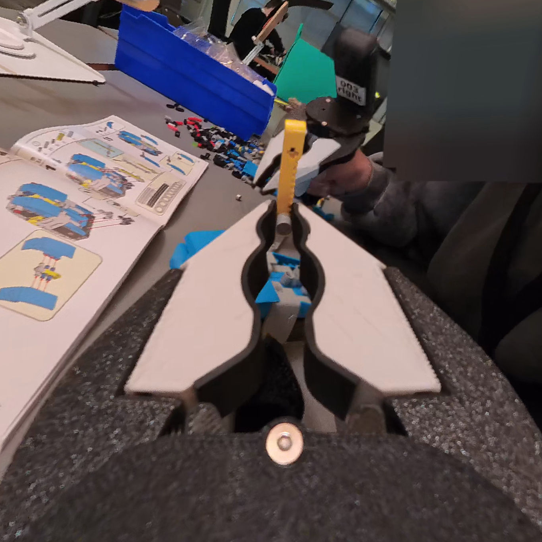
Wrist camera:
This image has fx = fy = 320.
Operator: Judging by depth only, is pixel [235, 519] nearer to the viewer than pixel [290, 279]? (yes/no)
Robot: yes
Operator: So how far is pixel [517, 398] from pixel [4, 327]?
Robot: My estimate is 19.9 cm.
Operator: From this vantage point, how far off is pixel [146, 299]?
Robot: Approximately 8.7 cm.
